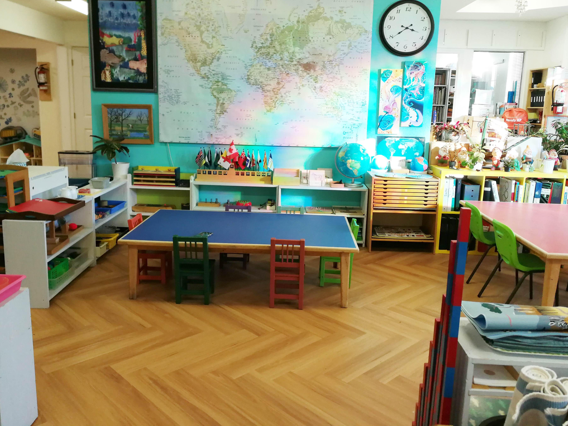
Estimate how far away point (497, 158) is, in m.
4.384
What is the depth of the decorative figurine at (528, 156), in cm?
454.5
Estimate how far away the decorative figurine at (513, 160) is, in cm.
446.2
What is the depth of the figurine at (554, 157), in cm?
463.1
